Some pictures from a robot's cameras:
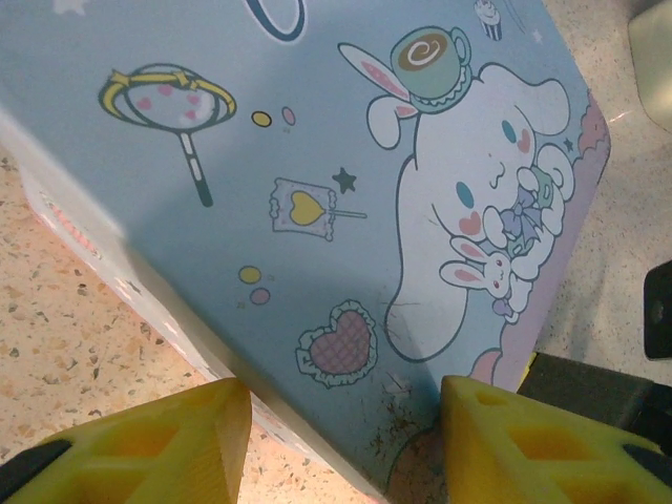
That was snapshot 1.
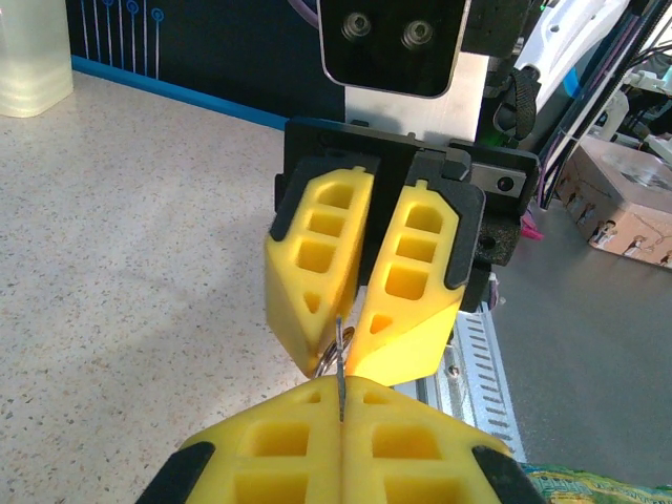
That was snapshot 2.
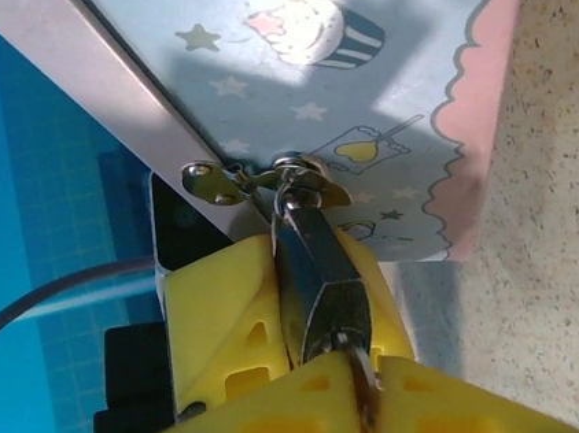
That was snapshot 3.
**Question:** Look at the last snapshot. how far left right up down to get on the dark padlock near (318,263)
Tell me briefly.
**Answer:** Needs 0.9 cm left and 1.4 cm up to point at the dark padlock near (318,263).

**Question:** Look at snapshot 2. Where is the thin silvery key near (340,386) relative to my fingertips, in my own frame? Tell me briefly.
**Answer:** That's 0.0 cm left, 1.0 cm up and 0.6 cm back.

